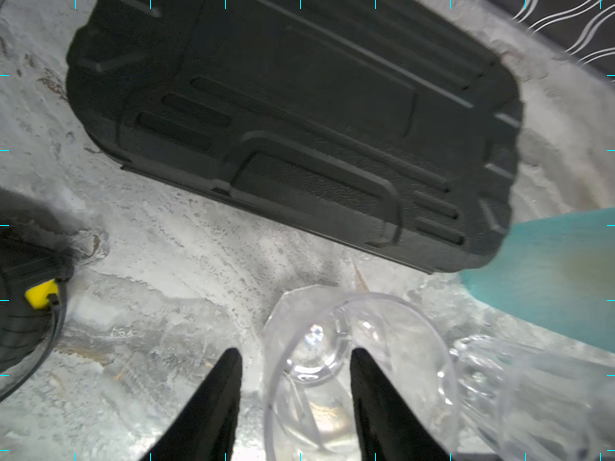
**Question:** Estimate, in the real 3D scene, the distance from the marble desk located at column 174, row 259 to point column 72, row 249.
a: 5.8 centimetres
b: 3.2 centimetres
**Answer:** a

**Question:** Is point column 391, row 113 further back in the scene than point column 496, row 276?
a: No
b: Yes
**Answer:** a

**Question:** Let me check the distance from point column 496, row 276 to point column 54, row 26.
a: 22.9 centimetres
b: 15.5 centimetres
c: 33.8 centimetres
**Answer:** c

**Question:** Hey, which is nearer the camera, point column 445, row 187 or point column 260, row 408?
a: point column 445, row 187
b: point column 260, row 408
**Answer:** a

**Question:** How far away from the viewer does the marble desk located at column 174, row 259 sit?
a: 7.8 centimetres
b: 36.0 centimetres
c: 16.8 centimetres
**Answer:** c

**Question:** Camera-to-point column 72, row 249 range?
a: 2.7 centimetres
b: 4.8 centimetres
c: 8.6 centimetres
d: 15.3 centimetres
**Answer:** d

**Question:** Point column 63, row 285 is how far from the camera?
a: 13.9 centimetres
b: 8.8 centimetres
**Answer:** a

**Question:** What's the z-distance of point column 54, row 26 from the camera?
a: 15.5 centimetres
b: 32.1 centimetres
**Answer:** a

